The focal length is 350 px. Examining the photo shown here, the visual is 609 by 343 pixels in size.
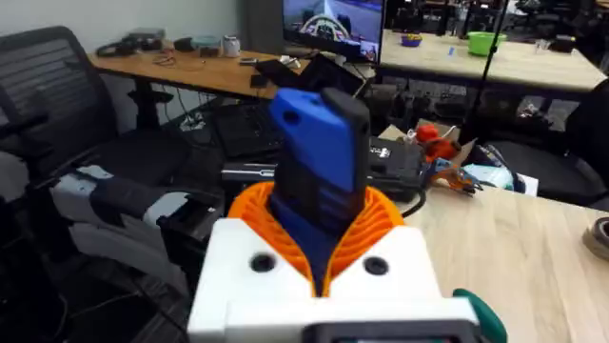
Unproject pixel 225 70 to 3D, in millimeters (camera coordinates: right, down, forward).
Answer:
(-424, -493, 1783)

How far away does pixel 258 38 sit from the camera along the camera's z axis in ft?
10.958

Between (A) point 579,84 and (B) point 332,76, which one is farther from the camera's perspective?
(A) point 579,84

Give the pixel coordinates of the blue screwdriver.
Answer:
(319, 162)

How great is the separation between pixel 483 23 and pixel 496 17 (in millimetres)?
87

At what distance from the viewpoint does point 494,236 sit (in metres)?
0.685

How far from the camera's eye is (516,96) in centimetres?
236.8

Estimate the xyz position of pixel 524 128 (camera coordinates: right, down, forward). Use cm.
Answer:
(132.9, -23.5, 213.8)

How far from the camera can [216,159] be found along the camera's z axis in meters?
2.543

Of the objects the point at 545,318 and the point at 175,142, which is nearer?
the point at 545,318

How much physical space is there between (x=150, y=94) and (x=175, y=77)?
9.95 inches

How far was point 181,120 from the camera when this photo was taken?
2841 millimetres

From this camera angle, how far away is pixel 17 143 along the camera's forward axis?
1188mm

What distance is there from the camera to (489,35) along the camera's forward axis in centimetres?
228.5

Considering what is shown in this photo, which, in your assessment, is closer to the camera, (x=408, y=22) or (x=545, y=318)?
(x=545, y=318)

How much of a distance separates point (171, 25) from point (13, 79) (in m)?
1.325

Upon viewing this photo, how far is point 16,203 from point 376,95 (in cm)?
246.3

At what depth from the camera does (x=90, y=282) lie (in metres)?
1.603
